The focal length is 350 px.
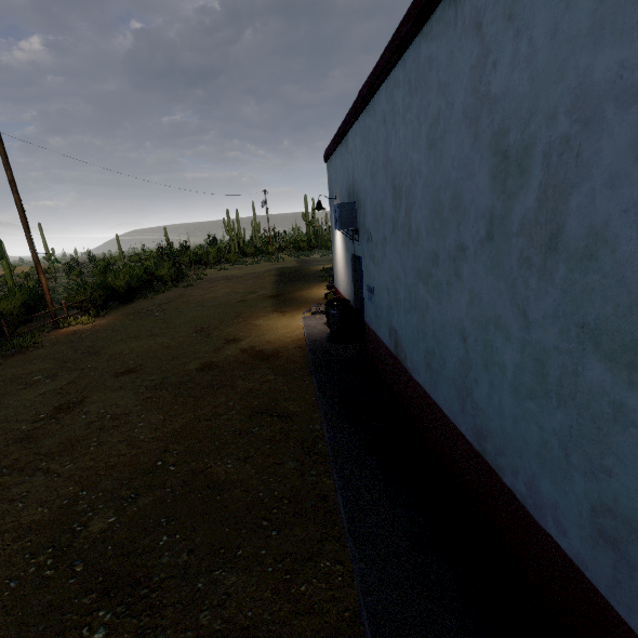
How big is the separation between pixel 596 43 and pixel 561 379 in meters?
1.79

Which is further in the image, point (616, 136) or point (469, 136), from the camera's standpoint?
point (469, 136)

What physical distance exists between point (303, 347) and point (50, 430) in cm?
533

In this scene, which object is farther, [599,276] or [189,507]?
[189,507]

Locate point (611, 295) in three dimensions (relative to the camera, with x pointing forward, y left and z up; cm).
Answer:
(182, -149, 12)

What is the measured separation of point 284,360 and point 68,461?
4427 mm

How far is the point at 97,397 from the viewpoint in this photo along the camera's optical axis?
6.79 metres

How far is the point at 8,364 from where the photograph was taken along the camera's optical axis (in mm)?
9900

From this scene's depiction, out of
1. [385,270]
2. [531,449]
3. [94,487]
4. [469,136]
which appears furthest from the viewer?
[385,270]

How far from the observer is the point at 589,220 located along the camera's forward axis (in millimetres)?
1904

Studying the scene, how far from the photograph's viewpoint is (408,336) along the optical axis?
501 cm

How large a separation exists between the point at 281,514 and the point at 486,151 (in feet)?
13.0

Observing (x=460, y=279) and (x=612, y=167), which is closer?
(x=612, y=167)

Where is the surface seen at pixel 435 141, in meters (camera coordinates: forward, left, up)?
(3.60, -1.17, 1.80)

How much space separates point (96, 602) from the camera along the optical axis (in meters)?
2.92

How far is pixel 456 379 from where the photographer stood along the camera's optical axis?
3.61m

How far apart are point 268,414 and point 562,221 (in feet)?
16.0

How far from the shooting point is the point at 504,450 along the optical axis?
9.45ft

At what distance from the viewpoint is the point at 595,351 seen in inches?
76.3

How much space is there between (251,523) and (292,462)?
1.02 m

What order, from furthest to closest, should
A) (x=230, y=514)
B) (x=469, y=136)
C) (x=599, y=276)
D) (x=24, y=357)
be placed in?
(x=24, y=357)
(x=230, y=514)
(x=469, y=136)
(x=599, y=276)

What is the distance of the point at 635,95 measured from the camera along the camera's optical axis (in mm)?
1621

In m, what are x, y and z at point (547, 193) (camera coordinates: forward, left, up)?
(2.18, -1.39, 0.77)
